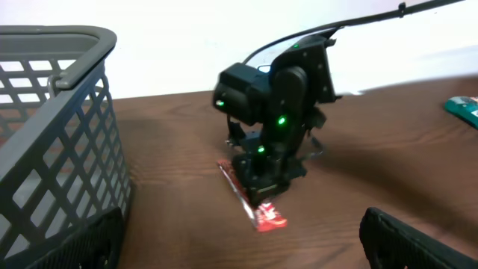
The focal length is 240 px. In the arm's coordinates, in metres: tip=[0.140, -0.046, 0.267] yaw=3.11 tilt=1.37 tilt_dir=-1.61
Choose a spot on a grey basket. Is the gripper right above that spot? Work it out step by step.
Grey basket: pixel (65, 182)
Spot straight below the gripper: below the image
Error right in the image ~ -0.147 m
Error up in the image ~ 0.081 m
Image right, in the arm's axes = (cos(yaw), sin(yaw)) = (cos(3.11), sin(3.11)) = (-1.000, 0.032)
Image up, in the arm's axes = (-sin(yaw), cos(yaw)) = (-0.032, -1.000)
Move = error right * image right + error up * image up = -0.147 * (-1.000, 0.032) + 0.081 * (-0.032, -1.000) = (0.144, -0.086) m
New position = tip + move = (0.140, -0.046) + (0.144, -0.086) = (0.284, -0.132) m
Length of the move = sqrt(0.144**2 + (-0.086)**2) = 0.168 m
Lined up (within 0.02 m)? 0.168 >= 0.02, so no
